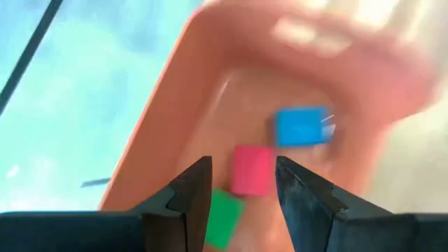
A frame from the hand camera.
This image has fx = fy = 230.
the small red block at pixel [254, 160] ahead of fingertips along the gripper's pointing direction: 0.051 metres
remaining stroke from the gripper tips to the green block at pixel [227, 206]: 0.041 metres
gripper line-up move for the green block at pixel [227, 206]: 0.009 metres to the left, then 0.056 metres down
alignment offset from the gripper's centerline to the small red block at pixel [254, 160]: 0.011 metres to the right, then 0.024 metres down
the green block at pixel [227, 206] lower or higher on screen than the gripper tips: lower
